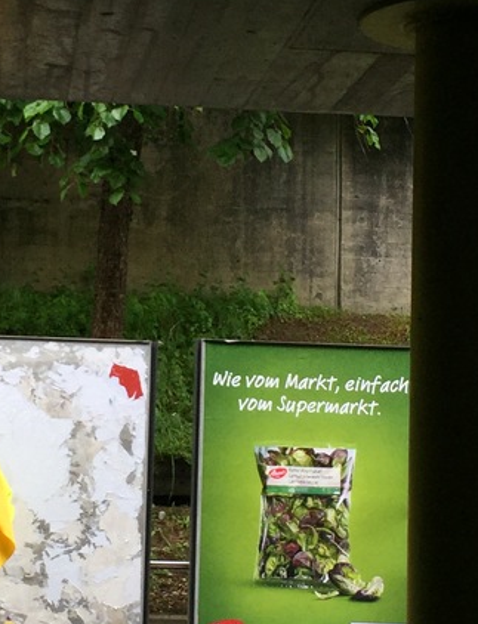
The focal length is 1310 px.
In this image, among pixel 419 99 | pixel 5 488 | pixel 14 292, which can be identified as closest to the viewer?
pixel 419 99

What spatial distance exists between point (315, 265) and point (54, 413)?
6.39 m

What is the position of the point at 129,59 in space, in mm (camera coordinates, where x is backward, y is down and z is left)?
(-5161, -994, 432)

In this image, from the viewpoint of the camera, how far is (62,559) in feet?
25.6

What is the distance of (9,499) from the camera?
755cm

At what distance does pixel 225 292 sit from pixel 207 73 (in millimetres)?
8343

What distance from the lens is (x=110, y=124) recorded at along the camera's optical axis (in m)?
9.82

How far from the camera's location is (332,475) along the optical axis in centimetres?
809

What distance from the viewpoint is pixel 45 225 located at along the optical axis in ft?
43.9

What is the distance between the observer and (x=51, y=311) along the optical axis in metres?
12.8

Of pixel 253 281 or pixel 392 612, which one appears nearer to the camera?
pixel 392 612

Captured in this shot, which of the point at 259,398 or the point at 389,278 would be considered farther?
the point at 389,278

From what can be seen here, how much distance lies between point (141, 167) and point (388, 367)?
11.1 ft

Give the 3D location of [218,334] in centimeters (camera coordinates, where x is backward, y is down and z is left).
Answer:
(-1298, 23, 21)

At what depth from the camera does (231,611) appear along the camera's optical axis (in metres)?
7.82

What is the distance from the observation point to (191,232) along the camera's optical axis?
13706 millimetres

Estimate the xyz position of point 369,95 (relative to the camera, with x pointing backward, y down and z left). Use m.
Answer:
(-5.76, -0.94, -0.56)

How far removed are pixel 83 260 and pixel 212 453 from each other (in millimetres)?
5851

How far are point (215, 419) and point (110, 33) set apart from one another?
11.8 feet

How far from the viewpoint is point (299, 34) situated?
4.78 meters

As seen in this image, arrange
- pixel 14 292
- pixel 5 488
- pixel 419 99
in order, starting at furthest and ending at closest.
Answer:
pixel 14 292 → pixel 5 488 → pixel 419 99

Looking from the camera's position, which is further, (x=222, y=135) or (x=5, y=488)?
(x=222, y=135)

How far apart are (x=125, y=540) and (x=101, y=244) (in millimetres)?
4244
